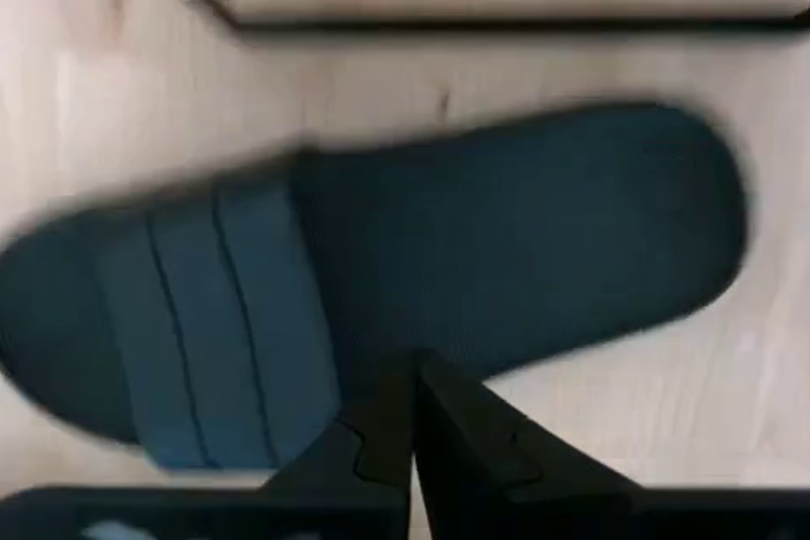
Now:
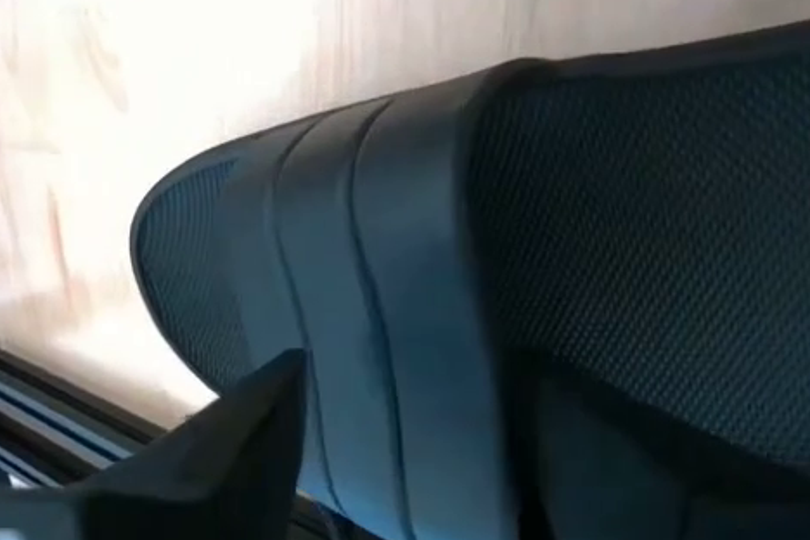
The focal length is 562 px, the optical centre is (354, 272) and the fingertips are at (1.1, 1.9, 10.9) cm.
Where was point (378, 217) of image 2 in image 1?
[240, 233]
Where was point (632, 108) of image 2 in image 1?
[374, 169]
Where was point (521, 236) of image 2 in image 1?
[325, 236]
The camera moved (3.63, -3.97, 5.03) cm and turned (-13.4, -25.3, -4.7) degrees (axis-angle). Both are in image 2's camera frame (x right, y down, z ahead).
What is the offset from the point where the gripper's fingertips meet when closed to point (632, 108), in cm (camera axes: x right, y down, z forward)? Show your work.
Match in image 1: (374, 169)
Lens distortion: small
Corrected for the turn = (374, 169) rotated by (13.4, 25.3, 4.7) degrees = (676, 12)
Disparity in y = 12 - 108 = -96 px
Pixels from centre = 12 - 272 = -260 px
Depth = (focal length · move down - pixels from centre · move ahead) / disparity = (562 · (-3.97) - (-260) · 5.03) / (-96) = (-2231.14 - (-1307.8)) / (-96) = -923.34 / (-96) = 9.6 cm
Right of the camera = (x - centre x) · depth / focal length = (632 - 354) · 9.6 / 562 = 4.7 cm
Down from the camera = (y - centre y) · depth / focal length = (108 - 272) · 9.6 / 562 = -2.8 cm
From the fingertips = (right, down, depth) - fingertips = (4.7, -2.8, 9.6) - (1.1, 1.9, 10.9) = (3.6, -4.7, -1.3) cm
Between the fingers? no
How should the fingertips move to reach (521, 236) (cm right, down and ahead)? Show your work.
Match in image 1: (325, 236)
Lens distortion: small
Corrected for the turn = (325, 236) rotated by (13.4, 25.3, 4.7) degrees = (601, 97)
Disparity in y = 97 - 236 = -139 px
Pixels from centre = 97 - 272 = -175 px
Depth = (focal length · move down - pixels from centre · move ahead) / disparity = (562 · (-3.97) - (-175) · 5.03) / (-139) = (-2231.14 - (-880.25)) / (-139) = -1350.89 / (-139) = 9.7 cm
Right of the camera = (x - centre x) · depth / focal length = (521 - 354) · 9.7 / 562 = 2.9 cm
Down from the camera = (y - centre y) · depth / focal length = (236 - 272) · 9.7 / 562 = -0.6 cm
From the fingertips = (right, down, depth) - fingertips = (2.9, -0.6, 9.7) - (1.1, 1.9, 10.9) = (1.8, -2.5, -1.2) cm
Between the fingers? no
